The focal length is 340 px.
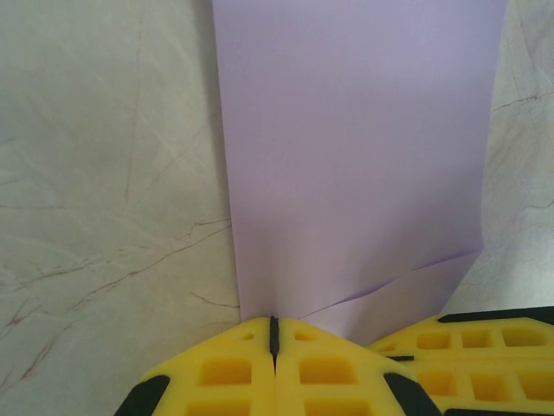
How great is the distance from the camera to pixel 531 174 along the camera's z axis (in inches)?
5.44

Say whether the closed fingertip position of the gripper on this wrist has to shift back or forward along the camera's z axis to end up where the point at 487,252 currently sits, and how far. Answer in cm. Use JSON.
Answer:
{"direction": "forward", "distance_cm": 4.4}

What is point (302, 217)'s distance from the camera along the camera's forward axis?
3.56 inches

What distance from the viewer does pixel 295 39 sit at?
0.256ft

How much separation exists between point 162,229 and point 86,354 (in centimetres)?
3.2

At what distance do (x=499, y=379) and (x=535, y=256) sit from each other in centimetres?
9.8

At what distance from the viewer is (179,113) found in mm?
70

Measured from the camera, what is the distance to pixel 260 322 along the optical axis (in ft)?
0.28

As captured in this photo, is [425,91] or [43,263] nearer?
[43,263]

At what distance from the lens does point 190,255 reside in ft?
0.26

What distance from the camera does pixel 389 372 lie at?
0.209 feet

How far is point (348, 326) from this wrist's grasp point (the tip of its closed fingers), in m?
0.03

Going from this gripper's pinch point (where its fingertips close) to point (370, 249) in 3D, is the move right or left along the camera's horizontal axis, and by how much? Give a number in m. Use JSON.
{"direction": "right", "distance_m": 0.030}

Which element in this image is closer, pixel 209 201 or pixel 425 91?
pixel 209 201

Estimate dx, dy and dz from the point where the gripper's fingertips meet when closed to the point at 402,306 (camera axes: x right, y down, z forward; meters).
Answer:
(0.045, -0.001, 0.025)

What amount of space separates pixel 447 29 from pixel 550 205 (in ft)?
0.34

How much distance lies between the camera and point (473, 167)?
0.12m

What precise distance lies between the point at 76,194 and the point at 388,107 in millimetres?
81

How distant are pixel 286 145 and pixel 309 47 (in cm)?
2.3

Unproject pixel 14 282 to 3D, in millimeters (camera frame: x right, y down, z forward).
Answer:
(-49, 14, 64)

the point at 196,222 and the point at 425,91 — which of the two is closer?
the point at 196,222

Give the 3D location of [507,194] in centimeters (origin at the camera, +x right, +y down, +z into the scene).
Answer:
(9.4, -0.6, 13.4)

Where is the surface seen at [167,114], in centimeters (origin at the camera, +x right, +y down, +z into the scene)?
(-2.1, -1.9, 6.9)

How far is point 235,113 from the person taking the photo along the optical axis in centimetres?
7.6
